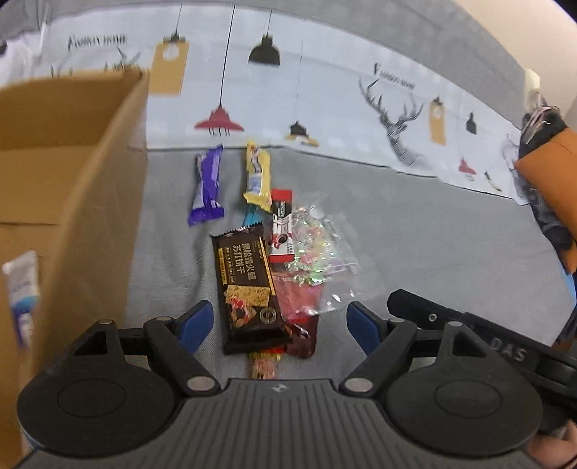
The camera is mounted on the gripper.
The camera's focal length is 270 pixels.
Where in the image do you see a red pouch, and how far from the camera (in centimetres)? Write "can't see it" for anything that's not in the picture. 299,310, 24.1 cm
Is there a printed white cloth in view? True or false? True.
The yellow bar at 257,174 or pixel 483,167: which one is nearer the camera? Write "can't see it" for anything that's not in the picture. The yellow bar at 257,174.
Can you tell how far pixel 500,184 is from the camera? Around 62.4 cm.
